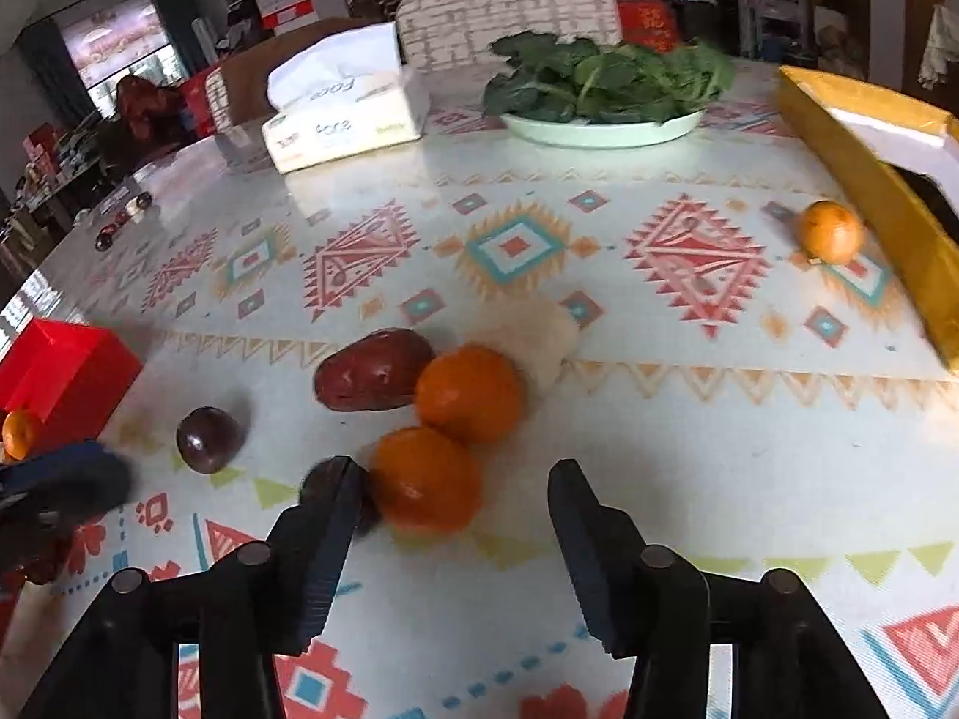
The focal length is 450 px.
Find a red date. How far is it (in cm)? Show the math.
Location: (375, 368)
Endpoints: (362, 338), (386, 410)
Span in the image = sqrt((386 - 362)^2 + (410 - 338)^2) = 76 px
Real span: about 2.7 cm
Distance = focal length * real span / span in the image = 450 * 2.7 / 76 = 16.0 cm
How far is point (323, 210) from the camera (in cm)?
30.8
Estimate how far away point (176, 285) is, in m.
0.30
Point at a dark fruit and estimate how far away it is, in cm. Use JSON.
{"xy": [208, 438], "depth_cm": 15.8}
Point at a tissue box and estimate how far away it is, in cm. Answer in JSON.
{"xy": [342, 116], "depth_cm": 33.5}
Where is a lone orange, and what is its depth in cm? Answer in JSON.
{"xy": [829, 229], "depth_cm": 14.5}
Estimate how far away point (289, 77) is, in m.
0.34
